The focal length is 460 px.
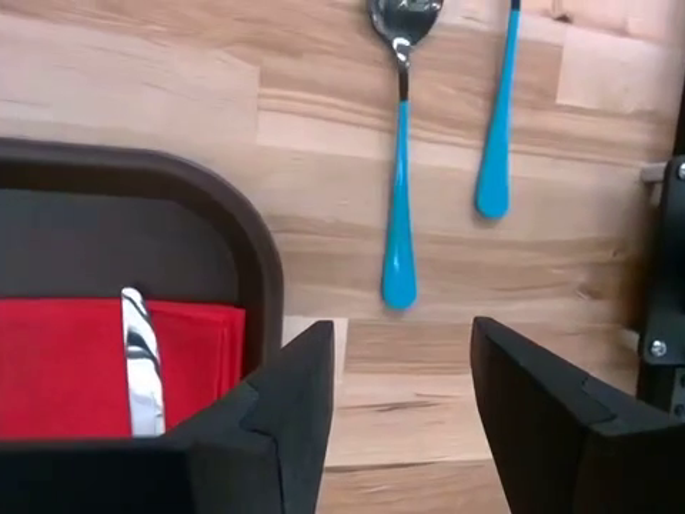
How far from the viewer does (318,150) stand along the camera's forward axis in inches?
9.48

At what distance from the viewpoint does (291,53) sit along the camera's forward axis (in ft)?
0.763

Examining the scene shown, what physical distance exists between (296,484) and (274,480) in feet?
0.040

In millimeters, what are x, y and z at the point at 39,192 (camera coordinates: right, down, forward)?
(-140, -30, 216)

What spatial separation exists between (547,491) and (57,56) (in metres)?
0.254

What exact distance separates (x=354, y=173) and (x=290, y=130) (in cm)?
4.0

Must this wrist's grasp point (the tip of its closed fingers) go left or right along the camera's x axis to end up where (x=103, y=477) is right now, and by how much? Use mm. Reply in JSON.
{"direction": "left", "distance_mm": 32}

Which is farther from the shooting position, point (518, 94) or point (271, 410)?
point (518, 94)

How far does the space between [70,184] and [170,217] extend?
1.78 inches

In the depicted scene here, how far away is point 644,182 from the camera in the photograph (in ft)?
0.920

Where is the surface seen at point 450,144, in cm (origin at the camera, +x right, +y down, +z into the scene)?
(6.0, -6.2, 25.4)

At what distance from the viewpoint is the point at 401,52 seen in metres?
0.239

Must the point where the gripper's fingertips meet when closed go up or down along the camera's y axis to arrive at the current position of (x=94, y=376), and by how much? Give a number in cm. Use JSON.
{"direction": "down", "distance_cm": 3.7}

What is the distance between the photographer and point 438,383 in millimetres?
267

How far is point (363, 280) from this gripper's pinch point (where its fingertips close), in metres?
0.146

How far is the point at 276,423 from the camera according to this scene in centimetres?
6.0

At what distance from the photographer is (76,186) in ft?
0.706

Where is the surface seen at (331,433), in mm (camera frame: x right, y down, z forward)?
(-6, 100, 262)

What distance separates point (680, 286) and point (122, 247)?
0.308 metres

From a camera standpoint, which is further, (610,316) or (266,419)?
(610,316)

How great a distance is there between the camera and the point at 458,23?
0.244 m

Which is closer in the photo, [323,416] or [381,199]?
[323,416]

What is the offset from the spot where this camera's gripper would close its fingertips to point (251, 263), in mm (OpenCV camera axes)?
(-58, -16, 118)

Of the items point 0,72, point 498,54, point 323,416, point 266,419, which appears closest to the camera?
point 266,419

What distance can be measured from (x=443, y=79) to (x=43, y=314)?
231 millimetres

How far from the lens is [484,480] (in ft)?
0.901

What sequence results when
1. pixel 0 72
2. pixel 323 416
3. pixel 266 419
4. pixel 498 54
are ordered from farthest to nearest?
pixel 498 54 → pixel 0 72 → pixel 323 416 → pixel 266 419
